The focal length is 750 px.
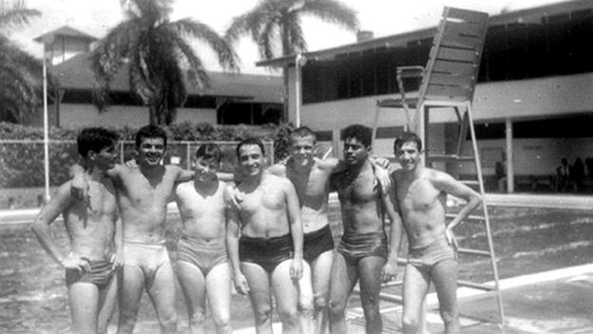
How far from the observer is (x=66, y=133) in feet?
96.9

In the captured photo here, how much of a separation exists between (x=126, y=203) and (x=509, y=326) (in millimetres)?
3906

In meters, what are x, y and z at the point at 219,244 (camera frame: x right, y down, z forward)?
(-0.60, 0.60, 5.84)

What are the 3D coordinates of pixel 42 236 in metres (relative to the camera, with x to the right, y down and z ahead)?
(-1.74, 0.48, 5.13)

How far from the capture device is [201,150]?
5.89m

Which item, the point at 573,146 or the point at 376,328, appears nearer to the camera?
the point at 376,328

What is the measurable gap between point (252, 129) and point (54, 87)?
29.3ft

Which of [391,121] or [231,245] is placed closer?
[231,245]

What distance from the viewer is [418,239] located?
20.1 feet

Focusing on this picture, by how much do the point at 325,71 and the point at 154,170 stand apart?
100ft

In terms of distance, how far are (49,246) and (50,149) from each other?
24146 millimetres

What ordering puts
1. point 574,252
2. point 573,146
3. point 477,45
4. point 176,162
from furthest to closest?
point 573,146 → point 176,162 → point 574,252 → point 477,45

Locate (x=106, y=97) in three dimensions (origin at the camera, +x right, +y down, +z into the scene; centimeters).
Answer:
(-843, -308, 3325)

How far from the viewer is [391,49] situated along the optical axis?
3178 cm

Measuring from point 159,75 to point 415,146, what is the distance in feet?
95.4

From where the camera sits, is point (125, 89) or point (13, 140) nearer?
point (13, 140)

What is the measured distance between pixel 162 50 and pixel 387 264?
2931 centimetres

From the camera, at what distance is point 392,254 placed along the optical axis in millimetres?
6047

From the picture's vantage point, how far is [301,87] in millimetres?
37281

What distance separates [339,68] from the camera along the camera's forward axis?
1380 inches

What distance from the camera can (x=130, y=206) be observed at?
18.9 feet

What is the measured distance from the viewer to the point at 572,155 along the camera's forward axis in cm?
3067

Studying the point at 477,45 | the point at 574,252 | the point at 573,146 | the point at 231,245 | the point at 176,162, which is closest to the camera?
the point at 231,245
